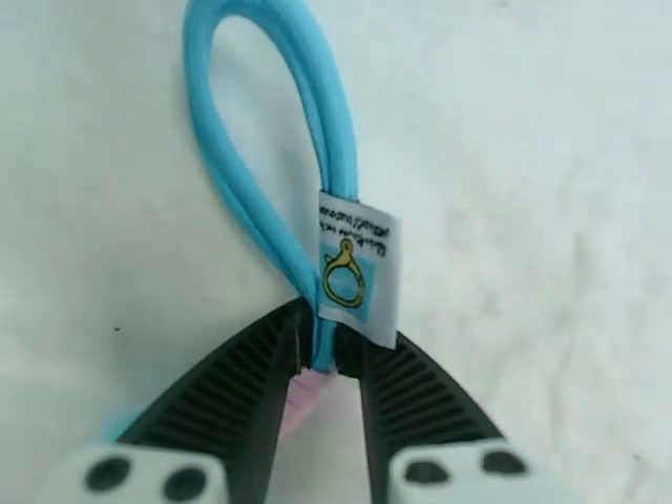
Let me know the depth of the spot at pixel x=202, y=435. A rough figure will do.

About 8 cm from the camera.

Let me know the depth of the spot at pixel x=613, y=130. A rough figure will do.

About 12 cm from the camera.

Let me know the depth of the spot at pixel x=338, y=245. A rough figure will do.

About 10 cm from the camera.

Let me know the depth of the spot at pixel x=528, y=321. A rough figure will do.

About 13 cm from the camera.

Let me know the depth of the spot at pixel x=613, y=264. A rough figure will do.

About 12 cm from the camera.

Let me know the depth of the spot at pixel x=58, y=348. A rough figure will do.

About 15 cm from the camera.

